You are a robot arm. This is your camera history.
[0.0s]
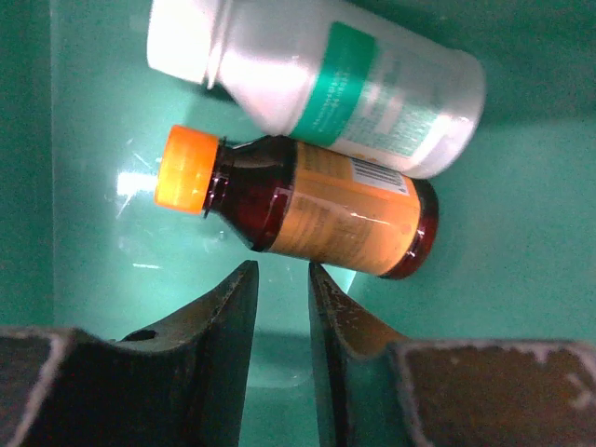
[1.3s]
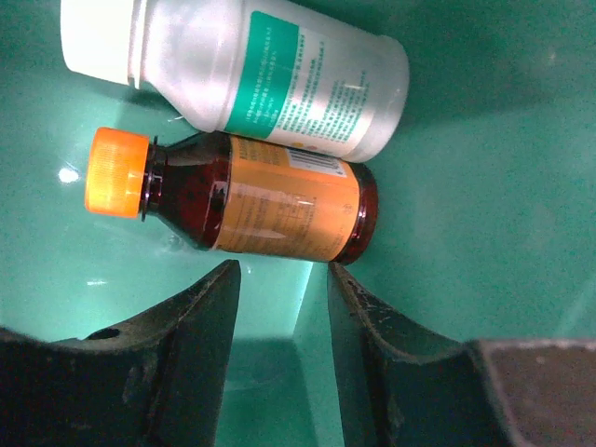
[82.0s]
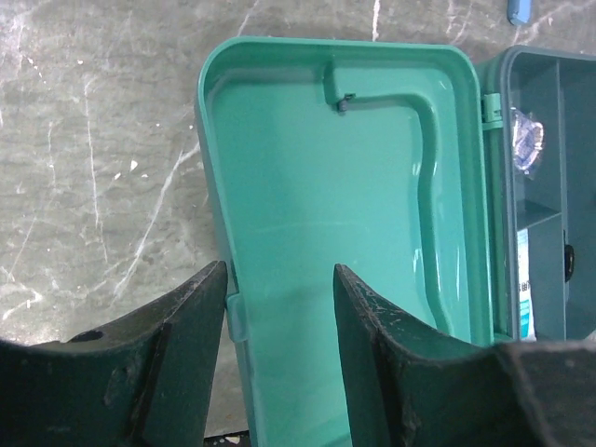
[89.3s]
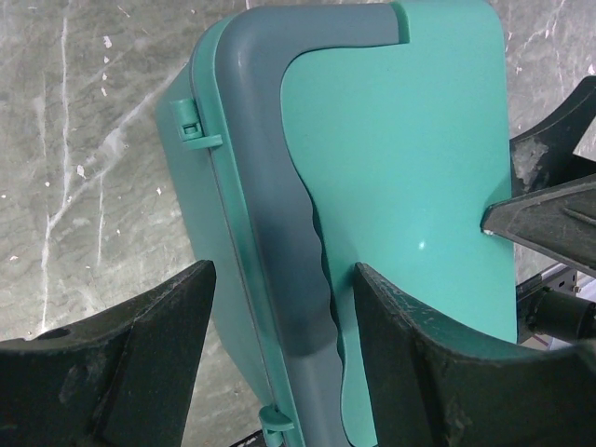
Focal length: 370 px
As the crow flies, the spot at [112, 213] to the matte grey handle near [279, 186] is 16.5 cm.
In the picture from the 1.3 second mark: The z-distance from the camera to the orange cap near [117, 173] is 10.9 cm.
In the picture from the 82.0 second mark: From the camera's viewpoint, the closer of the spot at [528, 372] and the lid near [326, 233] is the spot at [528, 372].
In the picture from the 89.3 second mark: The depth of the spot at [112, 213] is 24.1 cm.
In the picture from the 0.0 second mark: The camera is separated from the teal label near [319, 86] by 10.2 cm.
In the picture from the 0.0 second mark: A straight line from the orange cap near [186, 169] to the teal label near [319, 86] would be 4.6 cm long.
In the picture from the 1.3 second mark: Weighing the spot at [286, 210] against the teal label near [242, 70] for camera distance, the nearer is the teal label near [242, 70].
